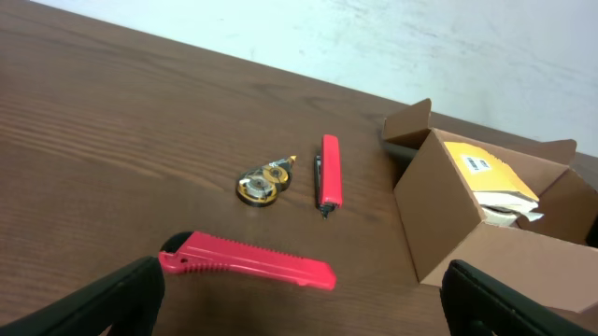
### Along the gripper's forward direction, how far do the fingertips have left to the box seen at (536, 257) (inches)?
5.1

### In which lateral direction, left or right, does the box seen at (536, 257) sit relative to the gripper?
right

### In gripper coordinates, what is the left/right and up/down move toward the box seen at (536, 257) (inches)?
8.1 right, then 4.4 down

